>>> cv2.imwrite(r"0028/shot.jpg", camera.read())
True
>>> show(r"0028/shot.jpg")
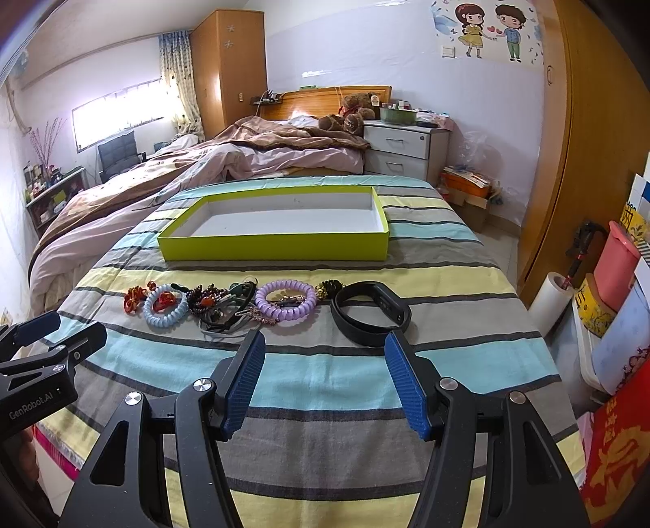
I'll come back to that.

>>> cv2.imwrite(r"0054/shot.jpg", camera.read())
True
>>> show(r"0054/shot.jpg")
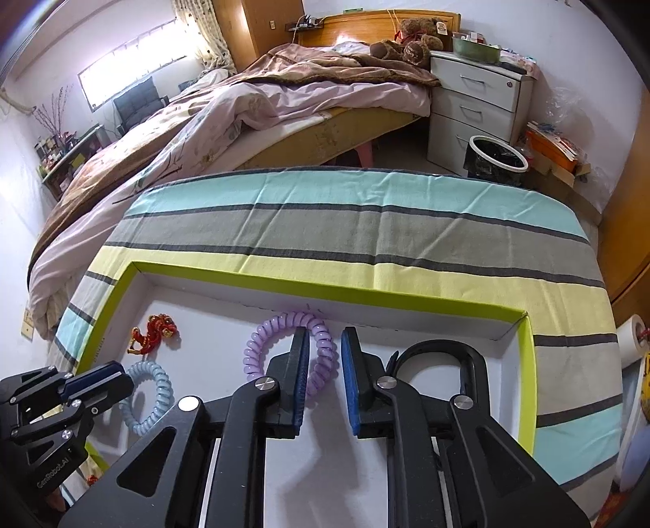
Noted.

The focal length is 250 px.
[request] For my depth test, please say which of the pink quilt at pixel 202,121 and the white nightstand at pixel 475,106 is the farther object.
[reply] The white nightstand is the farther one.
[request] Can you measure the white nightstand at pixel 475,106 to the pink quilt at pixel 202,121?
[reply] About 38.3 inches.
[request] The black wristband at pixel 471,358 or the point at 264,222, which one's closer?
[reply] I'd say the black wristband at pixel 471,358.
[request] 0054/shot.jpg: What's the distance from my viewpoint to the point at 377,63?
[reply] Approximately 31.6 inches.
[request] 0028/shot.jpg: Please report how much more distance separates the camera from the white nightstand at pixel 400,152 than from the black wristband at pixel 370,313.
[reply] 38.4 inches more distance.
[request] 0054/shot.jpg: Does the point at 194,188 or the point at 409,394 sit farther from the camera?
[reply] The point at 194,188 lies farther out.
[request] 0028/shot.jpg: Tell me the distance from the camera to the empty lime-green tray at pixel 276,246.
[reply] The camera is 10.1 inches from the empty lime-green tray at pixel 276,246.
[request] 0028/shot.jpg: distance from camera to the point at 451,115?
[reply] Looks like 48.3 inches.
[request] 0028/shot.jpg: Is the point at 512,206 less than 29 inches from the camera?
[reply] no
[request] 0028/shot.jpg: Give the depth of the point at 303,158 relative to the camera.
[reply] Roughly 42.1 inches from the viewpoint.
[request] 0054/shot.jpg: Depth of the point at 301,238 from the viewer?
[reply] The depth is 7.5 inches.
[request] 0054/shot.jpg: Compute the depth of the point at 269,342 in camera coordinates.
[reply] About 5.5 inches from the camera.
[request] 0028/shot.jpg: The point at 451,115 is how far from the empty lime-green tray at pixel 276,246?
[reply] Straight line: 64.7 inches.
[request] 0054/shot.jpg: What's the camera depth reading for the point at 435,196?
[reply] The camera is 7.6 inches from the point at 435,196.
